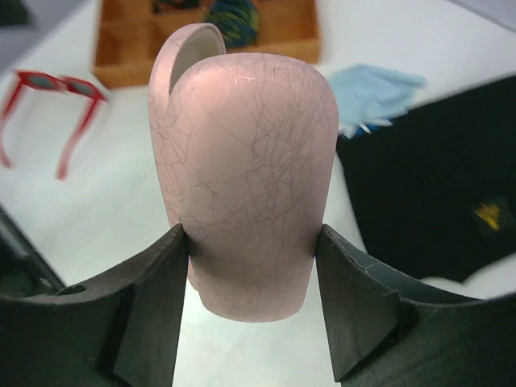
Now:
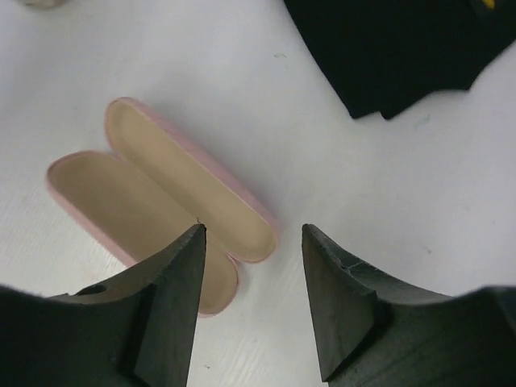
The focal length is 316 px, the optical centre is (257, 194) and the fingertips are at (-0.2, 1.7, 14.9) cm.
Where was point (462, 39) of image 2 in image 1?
[465, 245]
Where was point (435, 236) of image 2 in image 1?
out of view
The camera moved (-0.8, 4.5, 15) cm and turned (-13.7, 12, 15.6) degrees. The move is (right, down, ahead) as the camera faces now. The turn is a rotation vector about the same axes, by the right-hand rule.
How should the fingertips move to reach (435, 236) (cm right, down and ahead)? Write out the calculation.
Match in image 1: out of view, so can't triangulate
Depth by eye: about 26.3 cm
Right of the camera: about 15.0 cm
Down from the camera: about 3.5 cm
From the fingertips = (right, down, depth) - fingertips = (15.0, 3.5, 26.3) - (-0.2, 1.7, 14.9) = (15.2, 1.8, 11.4) cm
Between the fingers? no
